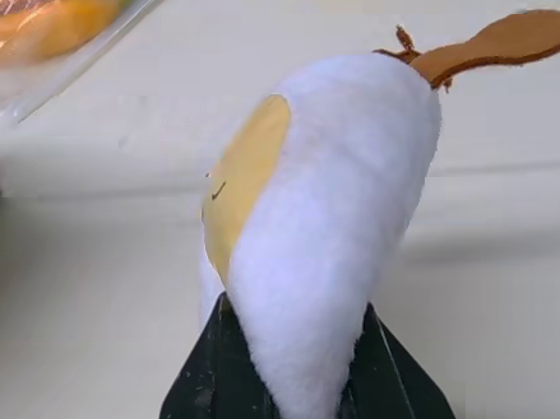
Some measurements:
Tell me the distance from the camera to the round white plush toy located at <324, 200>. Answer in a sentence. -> The round white plush toy located at <324, 200> appears at a camera distance of 7 cm.
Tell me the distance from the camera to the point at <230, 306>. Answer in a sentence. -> The point at <230, 306> appears at a camera distance of 7 cm.
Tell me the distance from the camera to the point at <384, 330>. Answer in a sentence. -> The point at <384, 330> appears at a camera distance of 7 cm.
